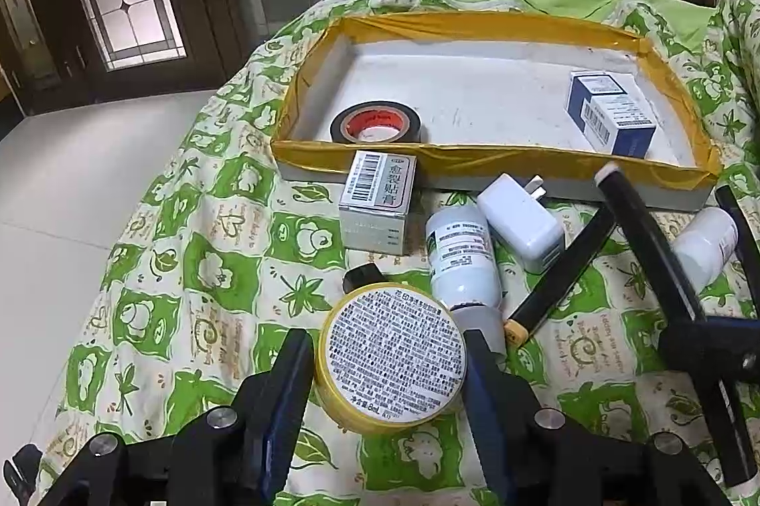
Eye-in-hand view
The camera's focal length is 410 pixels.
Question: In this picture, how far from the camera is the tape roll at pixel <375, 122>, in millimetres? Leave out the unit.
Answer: 292

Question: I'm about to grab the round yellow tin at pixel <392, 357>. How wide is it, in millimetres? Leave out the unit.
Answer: 39

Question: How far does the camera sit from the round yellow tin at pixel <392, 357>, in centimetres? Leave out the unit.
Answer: 10.1

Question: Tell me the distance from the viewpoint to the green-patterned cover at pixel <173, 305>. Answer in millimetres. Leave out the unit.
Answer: 189

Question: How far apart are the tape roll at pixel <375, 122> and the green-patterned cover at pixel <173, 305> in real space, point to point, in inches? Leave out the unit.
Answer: 7.3

